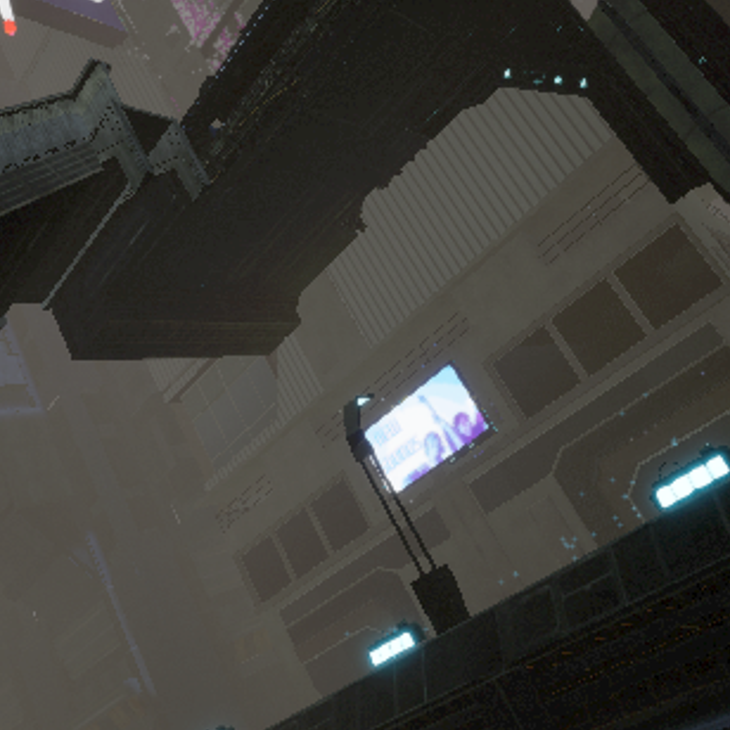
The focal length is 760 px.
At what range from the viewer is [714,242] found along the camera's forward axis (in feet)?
80.7

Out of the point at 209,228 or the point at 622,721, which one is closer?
the point at 622,721

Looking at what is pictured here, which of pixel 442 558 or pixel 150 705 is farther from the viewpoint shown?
pixel 150 705

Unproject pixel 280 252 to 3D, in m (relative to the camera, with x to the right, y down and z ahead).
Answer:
(-1.98, -2.63, 17.84)

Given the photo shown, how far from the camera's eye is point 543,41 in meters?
13.3

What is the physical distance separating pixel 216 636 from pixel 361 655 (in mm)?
11806

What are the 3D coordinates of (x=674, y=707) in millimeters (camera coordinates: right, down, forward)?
(3812, 4232, 9309)

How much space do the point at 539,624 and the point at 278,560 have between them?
24.4 m

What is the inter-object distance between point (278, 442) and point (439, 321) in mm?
9069

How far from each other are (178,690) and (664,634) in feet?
111

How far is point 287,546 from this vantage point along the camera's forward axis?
33.4 m

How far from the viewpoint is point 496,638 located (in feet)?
37.6

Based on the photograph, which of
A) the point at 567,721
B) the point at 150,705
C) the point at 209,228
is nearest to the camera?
the point at 567,721

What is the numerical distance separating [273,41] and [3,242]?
18.4 feet

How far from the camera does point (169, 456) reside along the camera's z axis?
42.1 metres

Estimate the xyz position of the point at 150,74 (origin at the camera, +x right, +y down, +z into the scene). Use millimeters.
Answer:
(-10637, -14354, 37743)

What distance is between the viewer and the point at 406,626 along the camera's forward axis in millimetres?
13702

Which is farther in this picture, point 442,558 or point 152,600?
point 152,600

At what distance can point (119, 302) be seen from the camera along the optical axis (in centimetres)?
1597

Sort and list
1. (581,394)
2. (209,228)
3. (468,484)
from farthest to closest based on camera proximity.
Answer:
1. (468,484)
2. (581,394)
3. (209,228)

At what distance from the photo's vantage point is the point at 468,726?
11320 millimetres

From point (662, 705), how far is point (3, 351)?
44229 millimetres

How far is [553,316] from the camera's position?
84.2 feet
